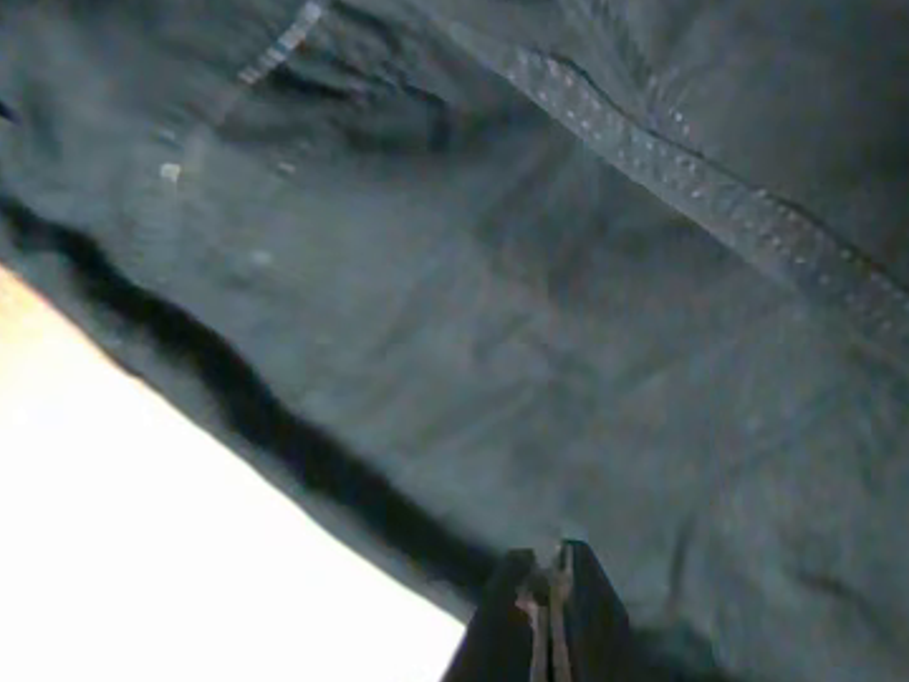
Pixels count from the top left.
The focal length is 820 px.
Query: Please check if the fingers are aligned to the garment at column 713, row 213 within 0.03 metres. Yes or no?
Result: No
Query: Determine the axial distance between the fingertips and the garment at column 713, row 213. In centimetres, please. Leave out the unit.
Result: 12.1
